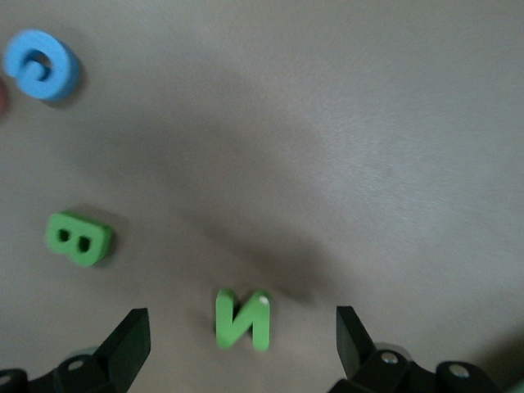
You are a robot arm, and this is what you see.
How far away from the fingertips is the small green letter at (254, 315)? Approx. 9 millimeters
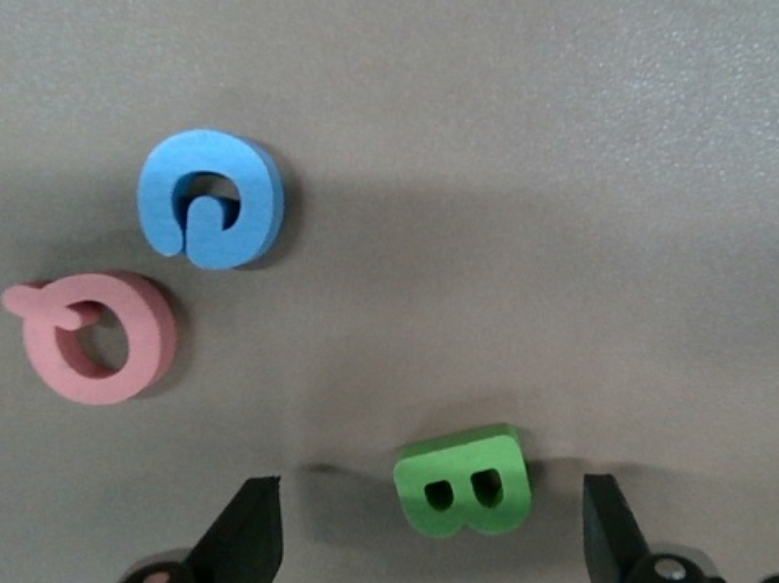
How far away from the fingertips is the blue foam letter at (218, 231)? Approx. 85 millimeters
